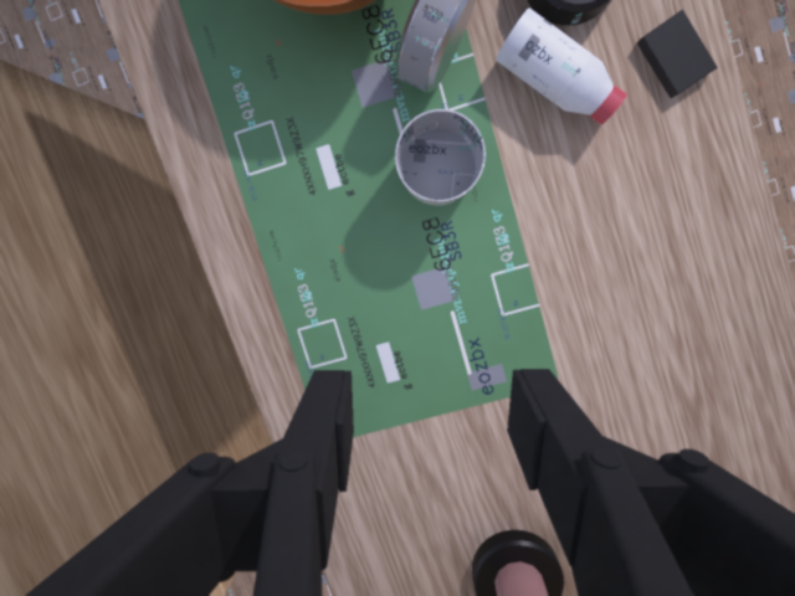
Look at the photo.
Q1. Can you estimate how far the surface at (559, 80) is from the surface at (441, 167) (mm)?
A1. 119

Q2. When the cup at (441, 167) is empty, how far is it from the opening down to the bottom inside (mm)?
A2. 60

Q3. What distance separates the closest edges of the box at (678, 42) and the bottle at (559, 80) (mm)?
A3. 42

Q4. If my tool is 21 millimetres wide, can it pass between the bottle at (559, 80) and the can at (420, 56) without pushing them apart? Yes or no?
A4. Yes.

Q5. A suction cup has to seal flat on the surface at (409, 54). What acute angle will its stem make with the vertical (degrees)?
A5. 49

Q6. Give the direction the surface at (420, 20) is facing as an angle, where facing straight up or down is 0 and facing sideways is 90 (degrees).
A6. 15

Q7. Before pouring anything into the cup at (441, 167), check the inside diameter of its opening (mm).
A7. 69

